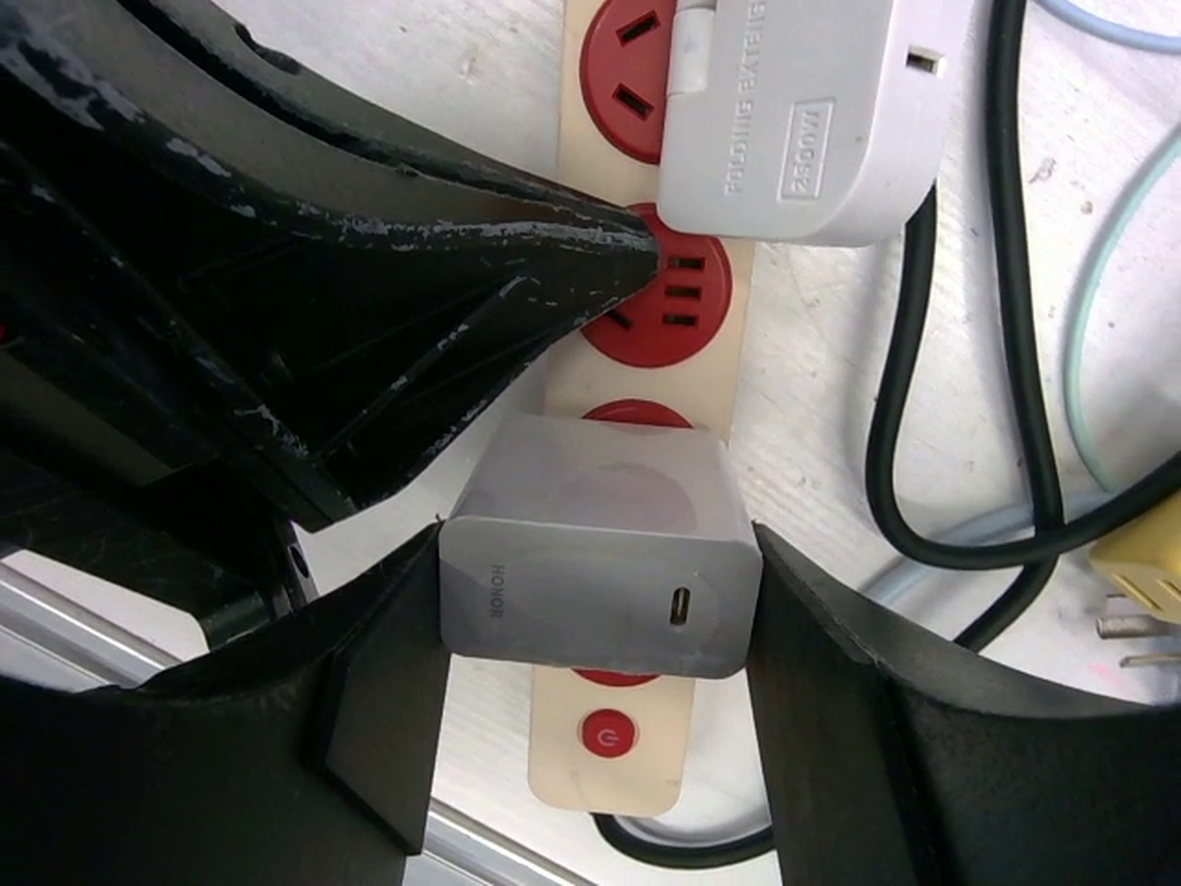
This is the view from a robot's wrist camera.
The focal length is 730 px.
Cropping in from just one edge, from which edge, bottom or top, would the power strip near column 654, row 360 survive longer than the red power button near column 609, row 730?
bottom
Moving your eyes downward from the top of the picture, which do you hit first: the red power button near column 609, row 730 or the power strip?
the power strip
